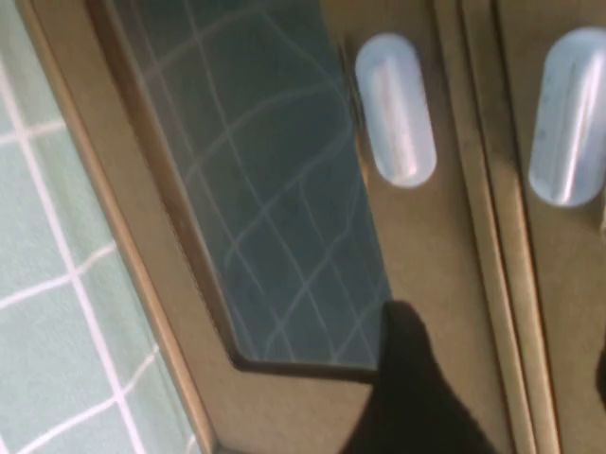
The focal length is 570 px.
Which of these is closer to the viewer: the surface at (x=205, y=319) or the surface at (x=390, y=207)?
surface at (x=390, y=207)
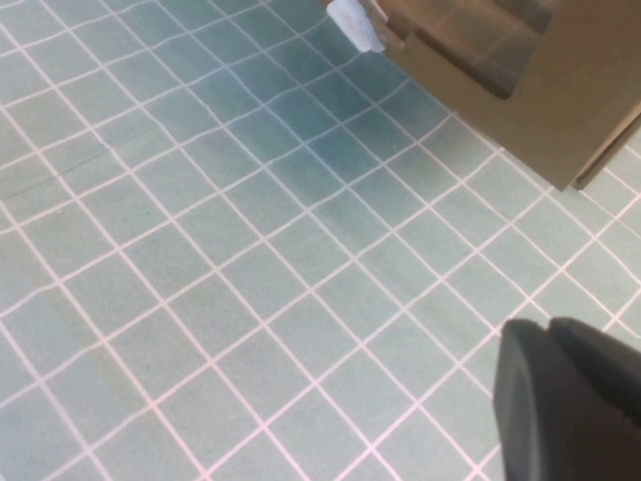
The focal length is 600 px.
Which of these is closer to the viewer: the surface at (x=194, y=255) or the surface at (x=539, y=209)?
surface at (x=194, y=255)
